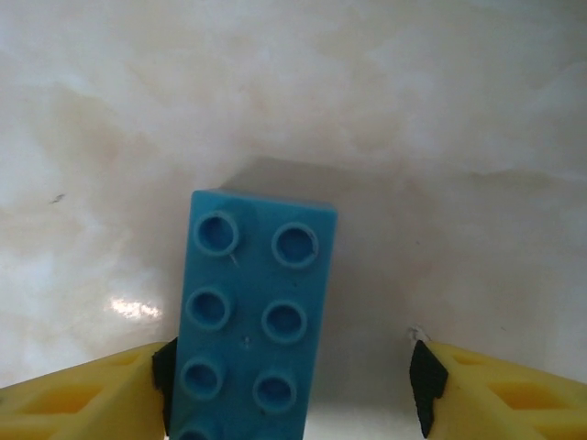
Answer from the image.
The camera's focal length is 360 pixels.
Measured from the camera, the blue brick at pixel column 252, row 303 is 77 mm away.
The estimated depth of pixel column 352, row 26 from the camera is 88 mm.
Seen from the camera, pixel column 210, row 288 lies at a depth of 75 mm.
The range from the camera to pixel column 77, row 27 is 94 mm.
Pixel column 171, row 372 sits 86 mm from the camera.
